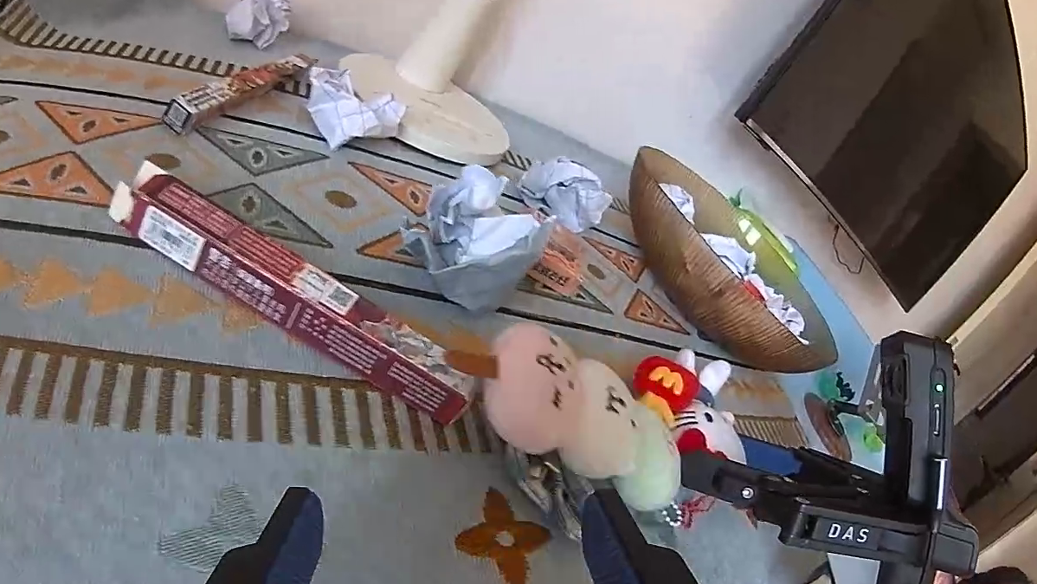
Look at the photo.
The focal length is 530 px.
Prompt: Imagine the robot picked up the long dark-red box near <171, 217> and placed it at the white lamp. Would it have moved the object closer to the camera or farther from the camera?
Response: farther

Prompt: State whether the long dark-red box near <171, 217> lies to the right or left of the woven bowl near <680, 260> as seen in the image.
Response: left

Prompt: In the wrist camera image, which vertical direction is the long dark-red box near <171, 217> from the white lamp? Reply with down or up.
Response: down

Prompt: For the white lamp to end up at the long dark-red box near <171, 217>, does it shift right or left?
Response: left

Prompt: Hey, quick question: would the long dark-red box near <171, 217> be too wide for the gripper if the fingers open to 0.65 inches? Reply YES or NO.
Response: YES

